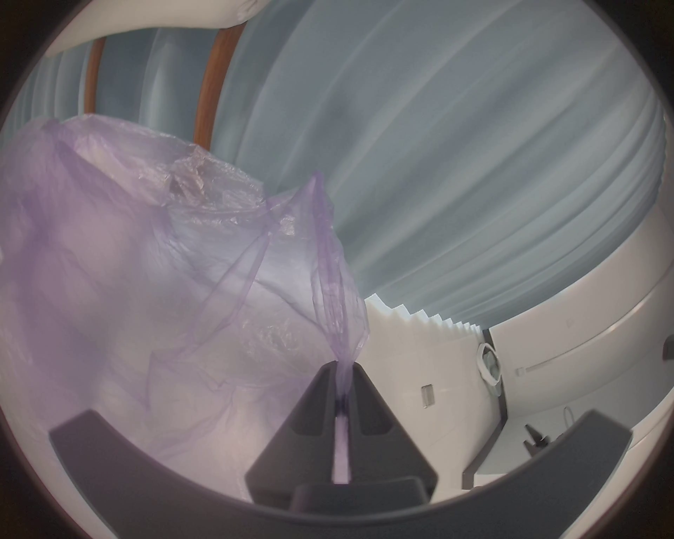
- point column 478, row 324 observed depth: 143.5 centimeters.
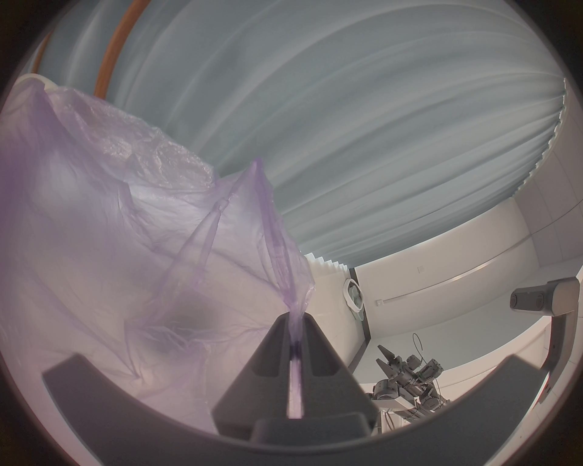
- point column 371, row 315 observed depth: 180.0 centimeters.
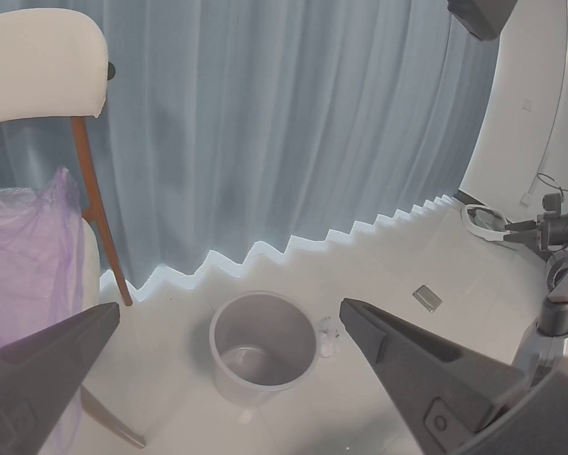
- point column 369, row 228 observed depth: 137.6 centimeters.
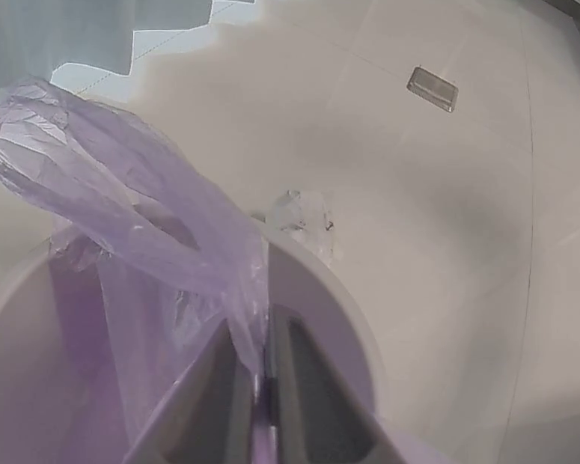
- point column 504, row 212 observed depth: 70.5 centimeters.
